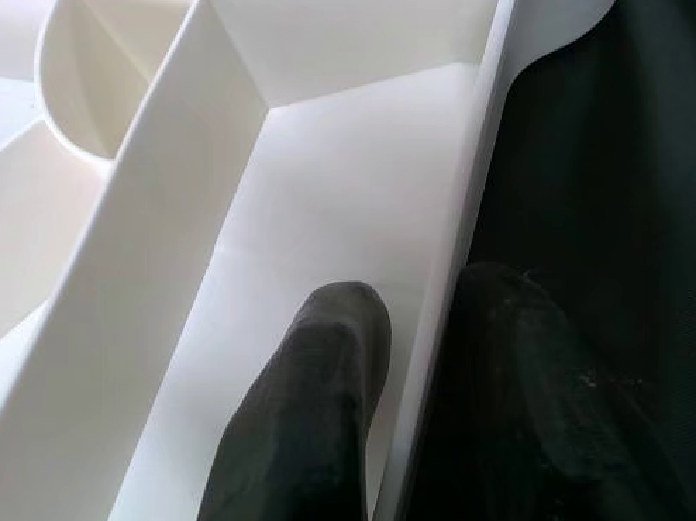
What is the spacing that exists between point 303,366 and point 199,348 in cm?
6.6

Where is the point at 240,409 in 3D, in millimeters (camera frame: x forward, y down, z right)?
(68, 18, -13)

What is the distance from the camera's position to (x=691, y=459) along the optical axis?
3.50 inches

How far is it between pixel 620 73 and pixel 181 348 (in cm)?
11.8

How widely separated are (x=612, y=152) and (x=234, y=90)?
0.090m

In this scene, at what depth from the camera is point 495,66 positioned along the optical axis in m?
0.101

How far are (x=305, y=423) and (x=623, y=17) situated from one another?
0.426 feet

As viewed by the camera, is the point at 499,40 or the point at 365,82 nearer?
the point at 499,40

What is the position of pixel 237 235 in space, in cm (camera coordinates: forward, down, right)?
(14.0, -0.6, -2.7)

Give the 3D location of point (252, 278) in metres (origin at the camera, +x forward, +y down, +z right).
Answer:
(0.133, 0.004, -0.022)

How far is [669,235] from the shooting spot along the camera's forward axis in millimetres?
108

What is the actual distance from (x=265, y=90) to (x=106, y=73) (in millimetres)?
40

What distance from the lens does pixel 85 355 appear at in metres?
0.104

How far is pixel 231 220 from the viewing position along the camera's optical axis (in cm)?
14.3

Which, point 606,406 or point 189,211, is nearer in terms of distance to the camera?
point 606,406

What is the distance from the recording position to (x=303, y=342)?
0.072 meters

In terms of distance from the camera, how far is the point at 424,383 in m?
0.074

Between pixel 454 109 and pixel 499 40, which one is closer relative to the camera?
pixel 499 40

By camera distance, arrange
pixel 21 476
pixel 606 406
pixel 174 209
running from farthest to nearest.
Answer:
pixel 174 209, pixel 21 476, pixel 606 406

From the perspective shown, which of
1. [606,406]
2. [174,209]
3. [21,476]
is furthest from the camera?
[174,209]

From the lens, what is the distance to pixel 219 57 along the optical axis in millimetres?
137

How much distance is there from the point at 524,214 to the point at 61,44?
11.5 centimetres

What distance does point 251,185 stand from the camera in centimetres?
14.7
